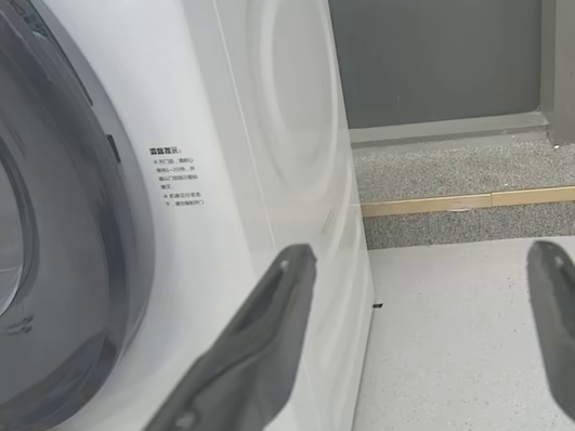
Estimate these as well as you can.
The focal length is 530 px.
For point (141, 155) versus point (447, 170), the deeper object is point (447, 170).
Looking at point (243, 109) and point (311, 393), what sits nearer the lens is point (243, 109).
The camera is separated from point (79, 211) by 0.426 m.
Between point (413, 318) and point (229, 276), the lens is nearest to point (229, 276).
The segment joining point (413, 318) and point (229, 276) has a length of 0.556 m.
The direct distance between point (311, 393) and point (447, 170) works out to 0.724 m.
